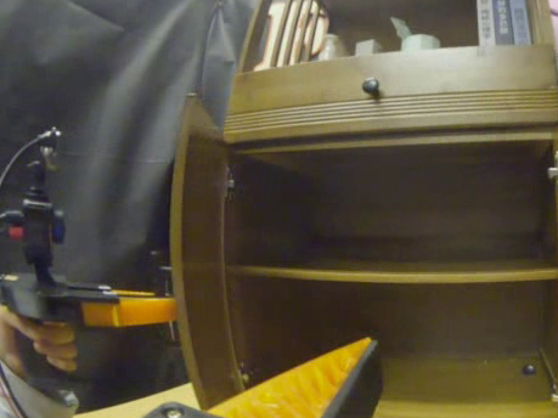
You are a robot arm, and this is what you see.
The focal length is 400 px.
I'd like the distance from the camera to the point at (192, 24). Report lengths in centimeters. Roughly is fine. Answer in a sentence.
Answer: From where the picture was taken, the point at (192, 24) is about 123 cm away.
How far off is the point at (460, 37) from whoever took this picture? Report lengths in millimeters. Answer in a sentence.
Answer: The z-distance from the camera to the point at (460, 37) is 779 mm.
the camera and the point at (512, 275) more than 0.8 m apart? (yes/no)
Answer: no
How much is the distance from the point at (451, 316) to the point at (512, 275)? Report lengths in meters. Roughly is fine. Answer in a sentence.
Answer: The actual distance between the point at (451, 316) and the point at (512, 275) is close to 0.38 m.
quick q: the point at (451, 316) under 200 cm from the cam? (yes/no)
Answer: yes
